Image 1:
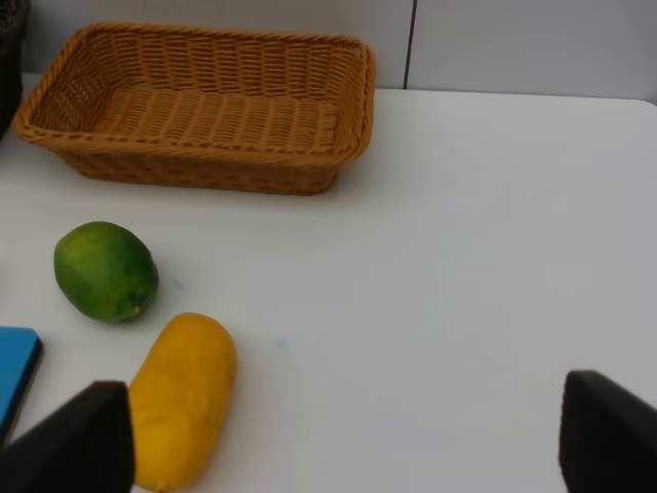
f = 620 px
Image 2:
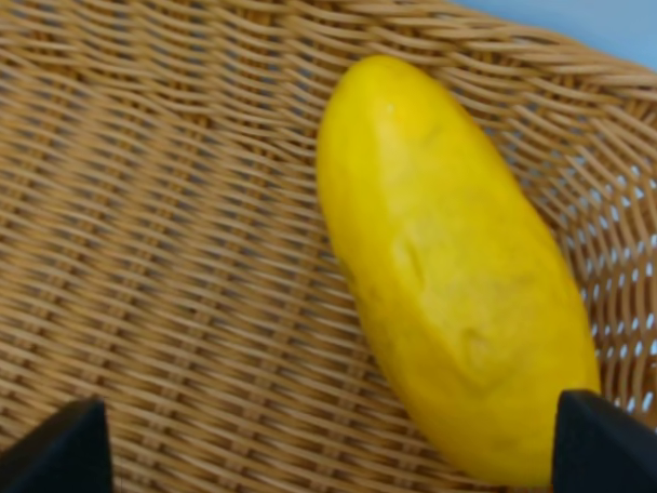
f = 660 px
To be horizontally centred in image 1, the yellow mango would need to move right.
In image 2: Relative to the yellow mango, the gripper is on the left.
